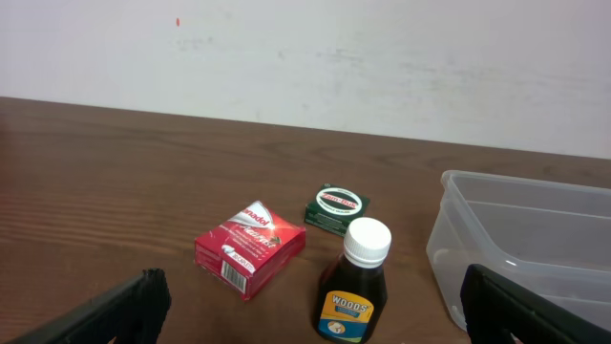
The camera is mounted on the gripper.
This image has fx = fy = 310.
range to the red box seen at (244, 249) (cm)	28
width (the white cap seen at (368, 238)) (cm)	3
the red box seen at (244, 249) real width (cm)	8
closest between the dark green Zam-Buk ointment box seen at (338, 205) and the white cap seen at (368, 238)	white cap
